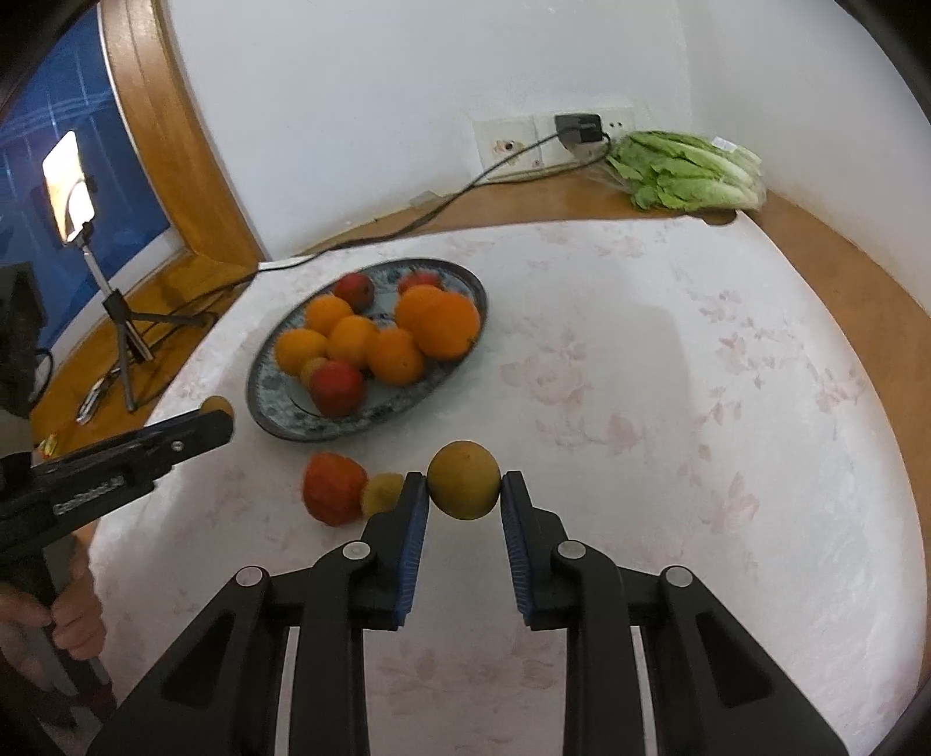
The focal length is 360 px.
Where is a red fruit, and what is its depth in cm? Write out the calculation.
Position in the image: (337, 387)
Edges: (324, 364), (353, 413)
Size in pixels = sqrt((353 - 324)^2 + (413 - 364)^2) = 57 px
Real size ≈ 3.1 cm
Distance from the camera = focal length * real size / size in pixels = 360 * 3.1 / 57 = 19.6 cm
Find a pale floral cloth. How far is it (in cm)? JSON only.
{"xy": [677, 397], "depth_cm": 16.2}
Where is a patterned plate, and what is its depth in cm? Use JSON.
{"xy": [279, 402], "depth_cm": 21.3}
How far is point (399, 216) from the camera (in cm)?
43.3
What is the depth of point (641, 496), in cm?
13.6
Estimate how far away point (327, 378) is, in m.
0.18
